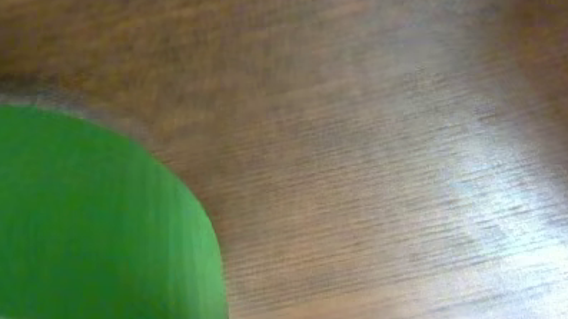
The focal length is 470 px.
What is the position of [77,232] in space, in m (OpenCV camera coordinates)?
(-0.030, 0.011, 0.064)

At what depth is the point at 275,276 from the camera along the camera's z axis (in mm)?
127

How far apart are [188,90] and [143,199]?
27 millimetres

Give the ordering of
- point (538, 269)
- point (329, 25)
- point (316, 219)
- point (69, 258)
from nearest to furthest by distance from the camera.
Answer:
1. point (69, 258)
2. point (329, 25)
3. point (316, 219)
4. point (538, 269)

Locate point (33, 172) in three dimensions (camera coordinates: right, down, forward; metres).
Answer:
(-0.040, 0.002, 0.070)

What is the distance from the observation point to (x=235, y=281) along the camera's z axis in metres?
0.13

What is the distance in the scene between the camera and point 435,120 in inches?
4.30

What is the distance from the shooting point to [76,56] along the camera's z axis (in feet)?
0.29

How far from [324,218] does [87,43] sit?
0.07m

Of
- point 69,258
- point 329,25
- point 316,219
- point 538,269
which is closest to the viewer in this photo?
point 69,258

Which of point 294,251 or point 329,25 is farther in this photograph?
point 294,251

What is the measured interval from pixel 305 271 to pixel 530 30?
0.07 metres

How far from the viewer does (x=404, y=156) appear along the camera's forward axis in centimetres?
11.3

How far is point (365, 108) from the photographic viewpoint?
105 mm

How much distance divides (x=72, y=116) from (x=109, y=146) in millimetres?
10

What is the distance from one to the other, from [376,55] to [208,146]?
0.04 m

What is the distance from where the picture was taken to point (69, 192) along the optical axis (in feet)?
0.23

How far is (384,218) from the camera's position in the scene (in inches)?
4.80

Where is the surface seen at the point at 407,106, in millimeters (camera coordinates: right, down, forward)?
(26, -11, 106)

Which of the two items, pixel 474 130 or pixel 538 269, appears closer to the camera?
pixel 474 130

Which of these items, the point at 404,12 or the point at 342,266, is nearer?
the point at 404,12

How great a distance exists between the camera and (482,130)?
0.11 metres
